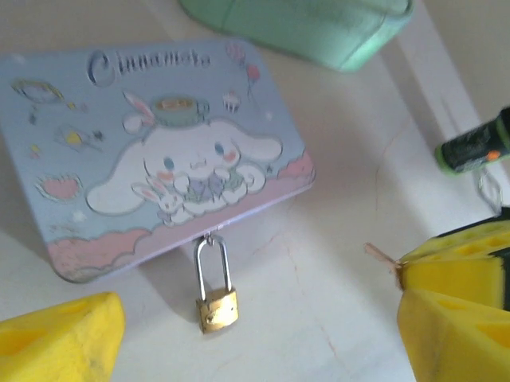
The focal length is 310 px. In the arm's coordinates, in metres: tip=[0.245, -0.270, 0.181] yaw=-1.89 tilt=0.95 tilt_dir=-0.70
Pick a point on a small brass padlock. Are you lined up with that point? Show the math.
Small brass padlock: pixel (217, 309)
Going straight down, the gripper lands at: (158, 317)
Gap right in the picture ≈ 0.036 m
Gap up in the picture ≈ 0.006 m
Picture right, in the arm's axes = (cos(yaw), sin(yaw)) = (cos(-1.89), sin(-1.89)) = (-0.314, -0.949)
Picture up, in the arm's axes = (-sin(yaw), cos(yaw)) = (0.949, -0.314)
Move = gap right × picture right + gap up × picture up = 0.036 × (-0.314, -0.949) + 0.006 × (0.949, -0.314) = (-0.006, -0.036) m
Goal = tip + move = (0.245, -0.270) + (-0.006, -0.036) = (0.239, -0.306) m
Length of the move = √((-0.006)² + (-0.036)²) = 0.036 m
Lined up (within 0.02 m)? 0.036 ≥ 0.02, so no
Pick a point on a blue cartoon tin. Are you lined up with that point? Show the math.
Blue cartoon tin: pixel (159, 151)
Going straight down, the gripper lands at: (158, 317)
Gap right in the picture ≈ -0.024 m
Gap up in the picture ≈ 0.090 m
Picture right, in the arm's axes = (cos(yaw), sin(yaw)) = (cos(-1.89), sin(-1.89)) = (-0.314, -0.949)
Picture up, in the arm's axes = (-sin(yaw), cos(yaw)) = (0.949, -0.314)
Move = gap right × picture right + gap up × picture up = -0.024 × (-0.314, -0.949) + 0.090 × (0.949, -0.314) = (0.093, -0.005) m
Goal = tip + move = (0.245, -0.270) + (0.093, -0.005) = (0.338, -0.275) m
Length of the move = √(0.093² + (-0.005)²) = 0.093 m
Lined up (within 0.02 m)? 0.093 ≥ 0.02, so no
